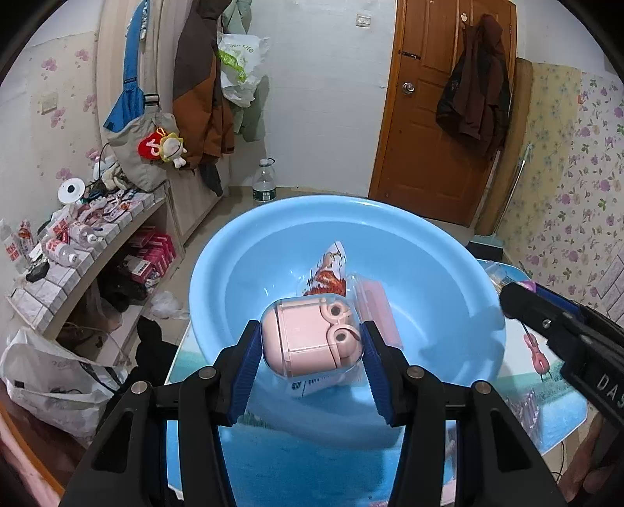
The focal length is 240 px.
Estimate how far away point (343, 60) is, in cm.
101.4
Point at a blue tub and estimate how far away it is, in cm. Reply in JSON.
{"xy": [443, 298], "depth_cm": 22.2}
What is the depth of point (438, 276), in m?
0.232
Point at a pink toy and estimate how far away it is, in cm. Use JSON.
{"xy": [311, 335], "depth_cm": 10.1}
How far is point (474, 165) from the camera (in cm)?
131.3
